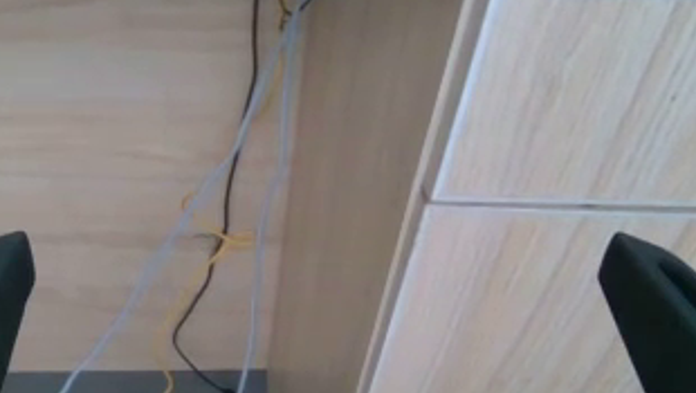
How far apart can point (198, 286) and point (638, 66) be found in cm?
79.2

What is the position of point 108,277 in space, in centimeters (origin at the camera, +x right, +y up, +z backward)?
(-34.8, -11.7, -103.9)

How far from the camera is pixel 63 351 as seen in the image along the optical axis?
111.7cm

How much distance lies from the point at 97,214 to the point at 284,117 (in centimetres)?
28.9

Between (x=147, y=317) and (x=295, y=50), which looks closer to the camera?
(x=295, y=50)

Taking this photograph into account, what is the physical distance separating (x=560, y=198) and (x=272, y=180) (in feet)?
1.79

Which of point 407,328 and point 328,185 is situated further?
point 328,185

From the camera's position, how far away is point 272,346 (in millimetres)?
1095

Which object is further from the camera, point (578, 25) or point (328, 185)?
point (328, 185)

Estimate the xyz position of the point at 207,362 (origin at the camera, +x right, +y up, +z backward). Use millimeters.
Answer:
(-233, -274, -1185)

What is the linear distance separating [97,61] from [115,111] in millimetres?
66

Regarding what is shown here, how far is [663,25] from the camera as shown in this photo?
39.1 centimetres

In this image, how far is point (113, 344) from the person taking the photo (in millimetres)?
1123

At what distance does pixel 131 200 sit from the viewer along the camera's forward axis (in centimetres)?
96.2

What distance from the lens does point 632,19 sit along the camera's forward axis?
386mm

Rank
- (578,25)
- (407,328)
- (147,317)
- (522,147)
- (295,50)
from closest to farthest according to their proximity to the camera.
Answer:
(578,25) < (522,147) < (407,328) < (295,50) < (147,317)

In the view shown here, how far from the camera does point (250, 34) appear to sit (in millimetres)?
837

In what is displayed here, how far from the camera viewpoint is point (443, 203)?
0.45 metres

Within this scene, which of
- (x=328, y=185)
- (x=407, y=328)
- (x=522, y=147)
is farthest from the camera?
(x=328, y=185)

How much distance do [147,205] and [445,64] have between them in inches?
25.88

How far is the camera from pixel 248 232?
1014mm

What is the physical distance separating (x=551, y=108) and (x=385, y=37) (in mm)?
139

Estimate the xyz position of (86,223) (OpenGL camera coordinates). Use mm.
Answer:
(-356, -37, -978)
